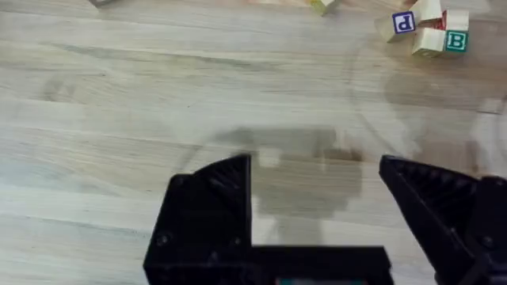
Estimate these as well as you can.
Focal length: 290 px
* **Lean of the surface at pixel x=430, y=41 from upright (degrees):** 88
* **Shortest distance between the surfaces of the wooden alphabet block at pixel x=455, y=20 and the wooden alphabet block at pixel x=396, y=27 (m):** 0.032
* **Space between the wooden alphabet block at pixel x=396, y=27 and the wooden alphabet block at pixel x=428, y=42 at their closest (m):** 0.010
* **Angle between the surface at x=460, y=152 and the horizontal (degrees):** 0
